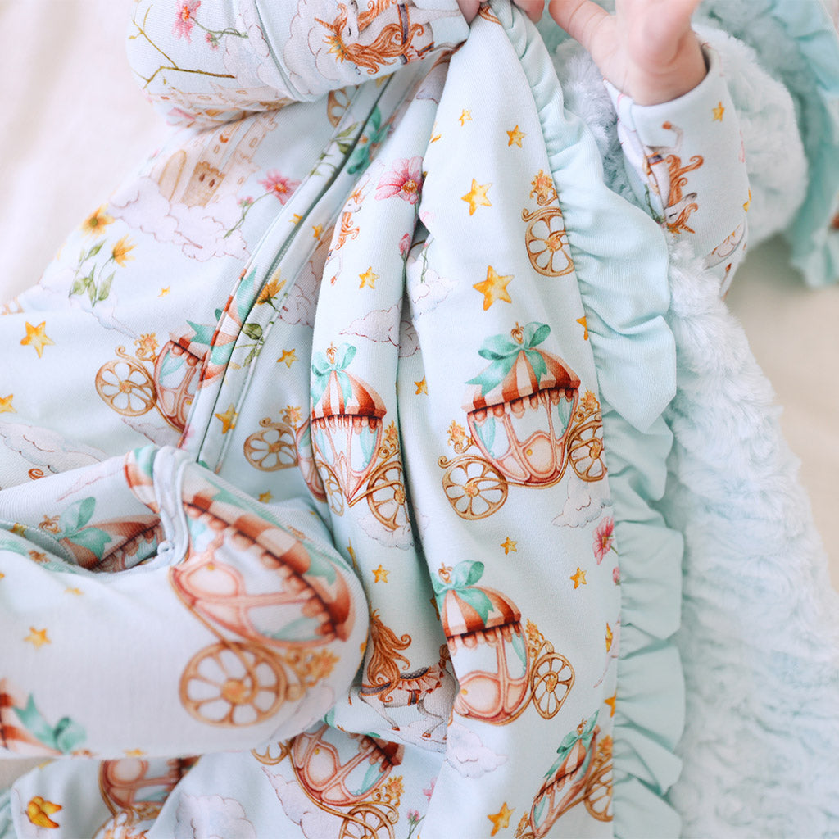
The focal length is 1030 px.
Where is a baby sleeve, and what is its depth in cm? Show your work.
Position in the image: (691, 169)
Edge pixels: (669, 102), (727, 289)
Size in pixels = sqrt((727 - 669)**2 + (289 - 102)**2) = 196 px
Actual size ~ 8.0 cm
Depth = focal length * actual size / size in pixels = 1030 * 8.0 / 196 = 42.0 cm
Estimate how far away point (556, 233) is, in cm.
43.5
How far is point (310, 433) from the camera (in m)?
0.447
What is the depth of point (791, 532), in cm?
44.2
